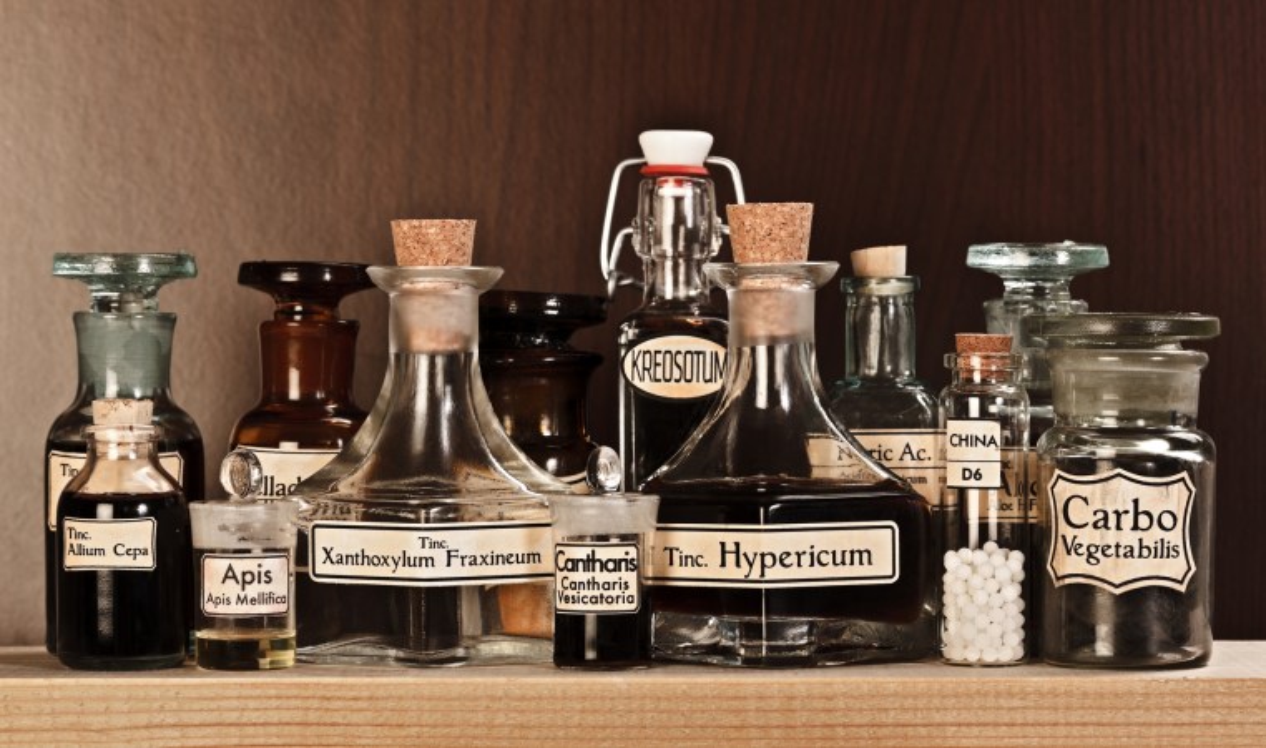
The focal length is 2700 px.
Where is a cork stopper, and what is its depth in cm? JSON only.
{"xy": [770, 231], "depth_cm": 101.7}
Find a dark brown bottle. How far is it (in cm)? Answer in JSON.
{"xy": [301, 369], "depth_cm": 107.9}
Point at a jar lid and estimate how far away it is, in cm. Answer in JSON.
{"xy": [1120, 329], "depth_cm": 100.2}
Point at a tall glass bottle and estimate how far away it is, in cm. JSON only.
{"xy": [783, 504], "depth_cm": 98.7}
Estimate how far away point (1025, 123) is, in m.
1.192
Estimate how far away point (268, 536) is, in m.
0.991
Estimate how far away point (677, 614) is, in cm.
100.2
